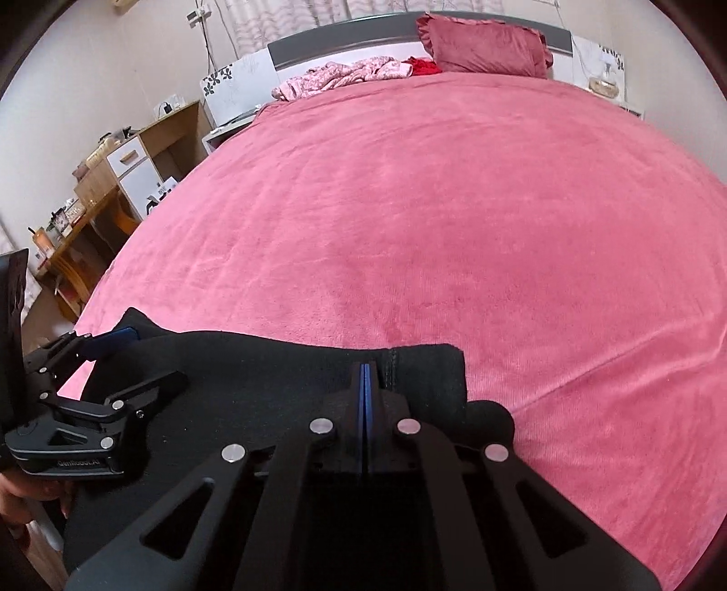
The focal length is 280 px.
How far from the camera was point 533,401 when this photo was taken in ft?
0.355

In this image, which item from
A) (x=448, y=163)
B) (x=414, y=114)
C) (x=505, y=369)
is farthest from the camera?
(x=414, y=114)

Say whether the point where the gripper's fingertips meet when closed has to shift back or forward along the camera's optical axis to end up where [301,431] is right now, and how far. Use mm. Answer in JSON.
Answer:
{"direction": "back", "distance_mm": 53}

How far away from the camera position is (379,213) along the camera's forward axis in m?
0.215

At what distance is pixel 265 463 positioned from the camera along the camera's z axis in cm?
6.7

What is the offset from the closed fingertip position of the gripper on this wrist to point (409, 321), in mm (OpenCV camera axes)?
(23, -29, 20)

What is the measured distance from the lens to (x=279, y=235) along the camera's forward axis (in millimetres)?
228

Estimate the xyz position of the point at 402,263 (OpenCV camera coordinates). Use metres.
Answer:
(0.025, -0.027, 0.176)

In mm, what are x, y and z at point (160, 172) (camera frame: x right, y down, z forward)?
(-1432, -940, 1408)

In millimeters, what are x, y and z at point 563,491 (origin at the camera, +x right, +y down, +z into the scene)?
(88, 82, 79)

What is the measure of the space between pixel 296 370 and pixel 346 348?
29mm

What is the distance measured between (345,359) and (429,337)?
4.4 cm

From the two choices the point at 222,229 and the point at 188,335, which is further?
the point at 222,229

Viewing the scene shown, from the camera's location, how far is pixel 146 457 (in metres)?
0.108

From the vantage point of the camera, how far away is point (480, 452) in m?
0.067

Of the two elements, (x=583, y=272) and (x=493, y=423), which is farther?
(x=583, y=272)

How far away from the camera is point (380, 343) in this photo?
145mm

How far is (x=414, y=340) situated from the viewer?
142 millimetres

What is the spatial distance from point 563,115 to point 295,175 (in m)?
0.556

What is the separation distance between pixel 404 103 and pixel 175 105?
1.966 m

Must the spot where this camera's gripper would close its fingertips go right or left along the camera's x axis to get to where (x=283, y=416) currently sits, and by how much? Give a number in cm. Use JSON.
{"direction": "left", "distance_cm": 4.1}

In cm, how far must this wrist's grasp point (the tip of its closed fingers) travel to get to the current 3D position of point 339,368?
1.5

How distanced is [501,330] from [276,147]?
0.481m

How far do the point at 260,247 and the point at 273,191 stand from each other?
0.105m

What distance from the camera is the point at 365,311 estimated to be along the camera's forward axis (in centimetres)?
16.0

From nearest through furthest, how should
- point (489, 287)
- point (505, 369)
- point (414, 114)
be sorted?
point (505, 369), point (489, 287), point (414, 114)

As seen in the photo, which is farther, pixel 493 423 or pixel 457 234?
pixel 457 234
